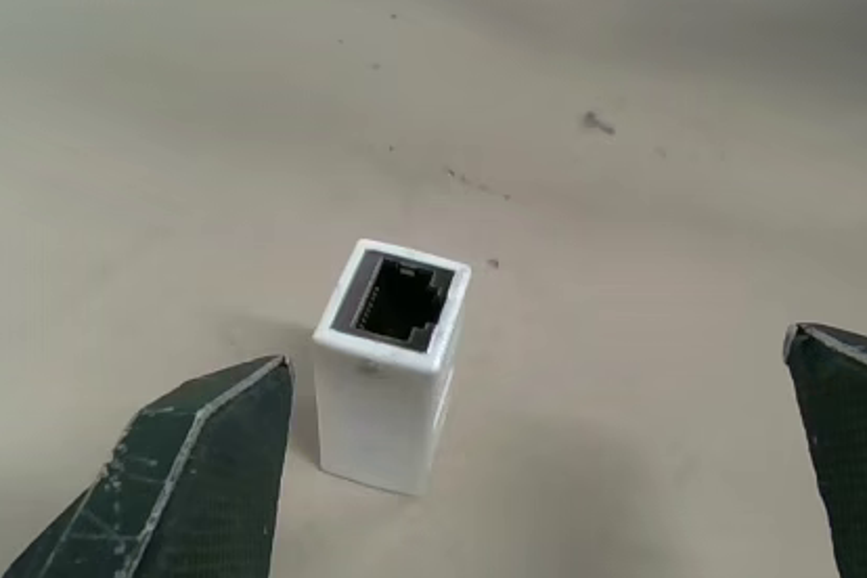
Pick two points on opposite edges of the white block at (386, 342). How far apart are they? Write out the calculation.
Actual size ≈ 3.5 cm
Opposite edges: (359, 479), (405, 247)
Apparent size = √((405 - 359)² + (479 - 247)²) = 237 px
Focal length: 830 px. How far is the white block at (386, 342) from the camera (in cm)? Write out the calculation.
Depth = focal length · actual size / apparent size = 830 · 3.5 / 237 = 12.3 cm
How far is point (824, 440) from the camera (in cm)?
9.2
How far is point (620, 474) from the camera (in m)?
0.126
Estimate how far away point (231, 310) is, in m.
0.140
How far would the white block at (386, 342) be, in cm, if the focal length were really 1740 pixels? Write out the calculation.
Depth = focal length · actual size / apparent size = 1740 · 3.5 / 237 = 25.7 cm
